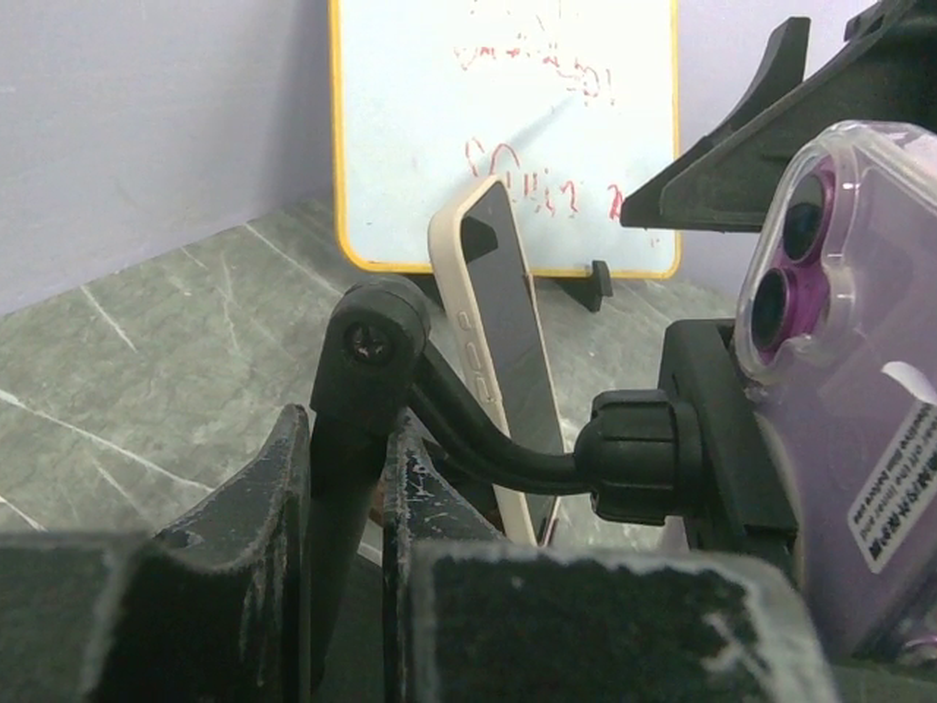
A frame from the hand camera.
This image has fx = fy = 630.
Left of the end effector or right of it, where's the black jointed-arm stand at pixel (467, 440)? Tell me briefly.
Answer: I'm going with right.
